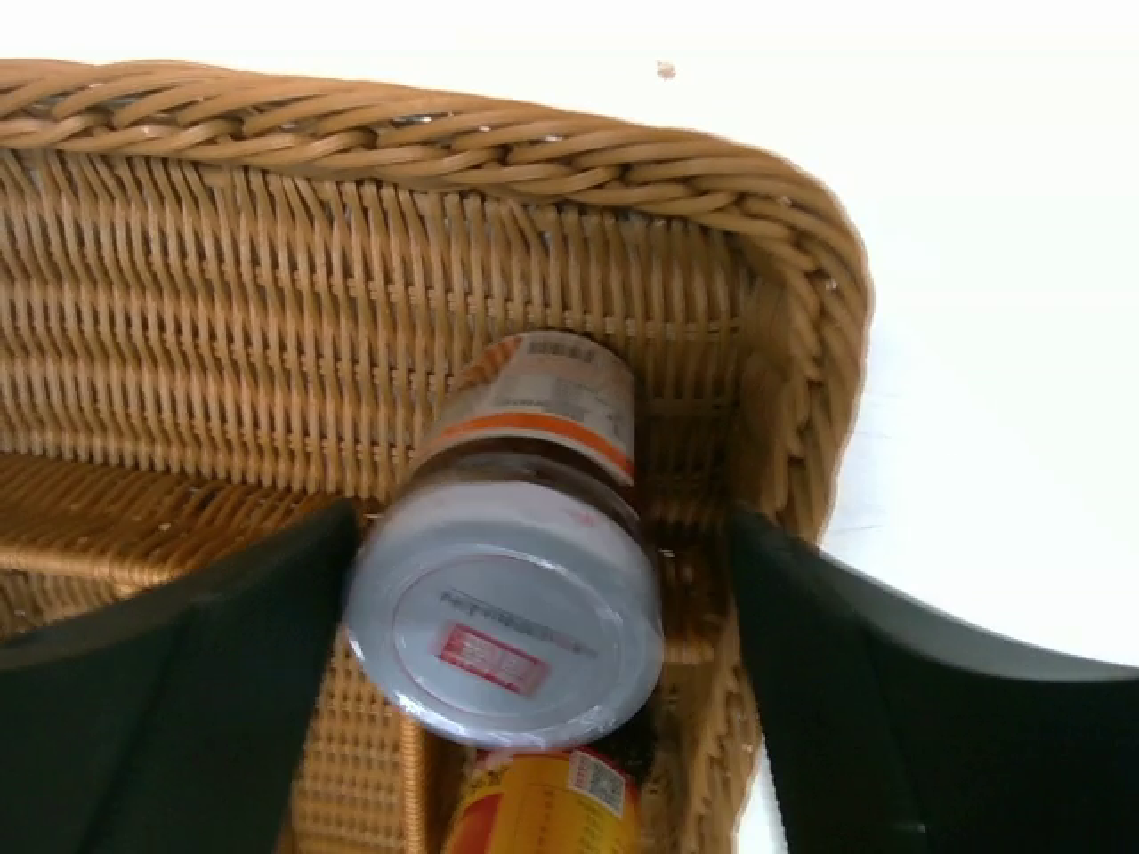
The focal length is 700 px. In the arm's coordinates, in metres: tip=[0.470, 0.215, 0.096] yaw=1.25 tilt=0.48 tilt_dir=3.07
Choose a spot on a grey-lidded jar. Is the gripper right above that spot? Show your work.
Grey-lidded jar: at (508, 605)
Where the gripper would land: (540, 514)
Gap right in the image ≈ -0.002 m
Gap up in the image ≈ -0.005 m
Image right, in the arm's axes = (cos(yaw), sin(yaw)) = (cos(1.25), sin(1.25)) = (0.315, 0.949)
Image up, in the arm's axes = (-sin(yaw), cos(yaw)) = (-0.949, 0.315)
Move = gap right × image right + gap up × image up = -0.002 × (0.315, 0.949) + (-0.005) × (-0.949, 0.315) = (0.004, -0.003) m
Goal = tip + move = (0.470, 0.215) + (0.004, -0.003) = (0.474, 0.212) m
Length of the move = √(0.004² + (-0.003)²) = 0.005 m
Lined up (within 0.02 m)? 0.005 < 0.02, so yes
